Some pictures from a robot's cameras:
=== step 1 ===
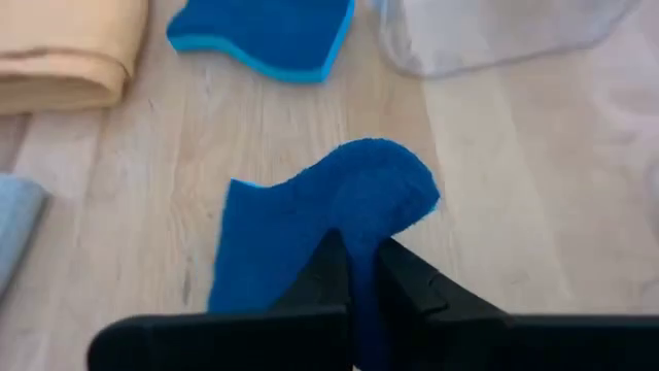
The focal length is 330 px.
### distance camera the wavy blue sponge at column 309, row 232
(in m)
0.117

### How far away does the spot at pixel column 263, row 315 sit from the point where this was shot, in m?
0.035

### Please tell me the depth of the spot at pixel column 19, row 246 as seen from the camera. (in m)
0.165

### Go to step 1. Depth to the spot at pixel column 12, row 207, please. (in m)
0.166

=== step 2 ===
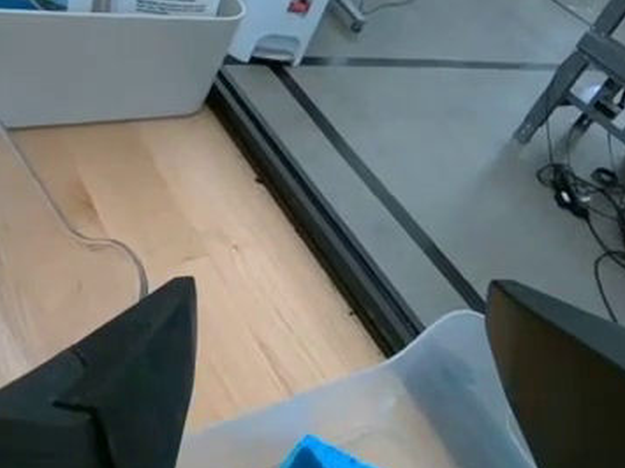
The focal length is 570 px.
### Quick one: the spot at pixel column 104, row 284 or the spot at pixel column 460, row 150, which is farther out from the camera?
spot at pixel column 460, row 150

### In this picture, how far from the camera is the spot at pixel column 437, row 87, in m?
2.728

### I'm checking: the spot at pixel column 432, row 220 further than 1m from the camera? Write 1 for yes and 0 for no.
1

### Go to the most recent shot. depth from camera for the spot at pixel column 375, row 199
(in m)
1.894

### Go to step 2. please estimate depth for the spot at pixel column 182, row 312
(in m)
0.090

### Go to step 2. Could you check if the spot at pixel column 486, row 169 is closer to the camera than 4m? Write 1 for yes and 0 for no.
1

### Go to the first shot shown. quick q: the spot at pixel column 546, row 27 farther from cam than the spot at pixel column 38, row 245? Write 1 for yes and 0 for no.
1

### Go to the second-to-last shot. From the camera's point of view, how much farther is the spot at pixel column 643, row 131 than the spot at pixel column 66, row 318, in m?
0.025

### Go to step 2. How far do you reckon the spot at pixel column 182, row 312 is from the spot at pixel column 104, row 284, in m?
0.215

